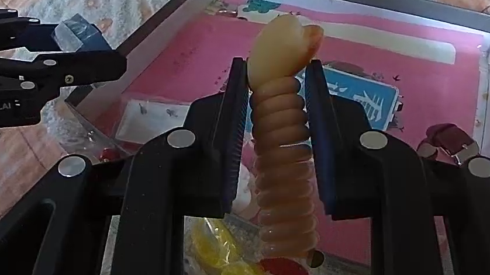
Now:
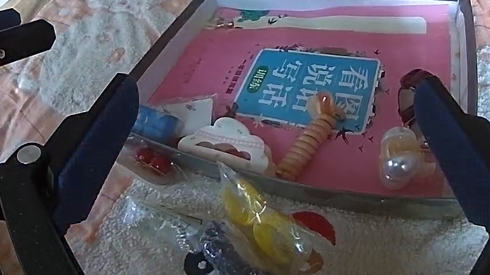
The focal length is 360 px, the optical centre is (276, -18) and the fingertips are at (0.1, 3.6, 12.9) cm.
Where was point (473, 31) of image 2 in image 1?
out of view
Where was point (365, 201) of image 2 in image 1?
[357, 267]
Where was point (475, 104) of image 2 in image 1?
out of view
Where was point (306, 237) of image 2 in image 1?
out of view
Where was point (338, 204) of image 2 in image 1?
[325, 260]
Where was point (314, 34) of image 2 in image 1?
[328, 43]
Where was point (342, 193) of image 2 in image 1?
[334, 257]
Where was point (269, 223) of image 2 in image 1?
out of view
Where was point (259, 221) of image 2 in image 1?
[230, 270]
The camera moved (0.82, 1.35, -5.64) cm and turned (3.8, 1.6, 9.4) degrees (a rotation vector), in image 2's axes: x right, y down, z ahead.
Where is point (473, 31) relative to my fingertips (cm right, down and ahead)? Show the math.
In image 1: out of view, so can't triangulate
Depth ≈ 27.6 cm
Right of the camera ≈ 17.0 cm
Down from the camera ≈ 4.3 cm
From the fingertips = (right, down, depth) − fingertips = (17.0, 4.3, 27.6) − (0.1, 3.6, 12.9) = (16.9, 0.7, 14.7) cm
Between the fingers? no
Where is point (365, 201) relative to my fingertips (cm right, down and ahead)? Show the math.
In image 1: (357, 267)
Lens distortion: too large to triangulate
Depth ≈ 19.0 cm
Right of the camera ≈ 5.6 cm
Down from the camera ≈ 13.8 cm
From the fingertips = (right, down, depth) − fingertips = (5.6, 13.8, 19.0) − (0.1, 3.6, 12.9) = (5.5, 10.2, 6.1) cm
Between the fingers? no
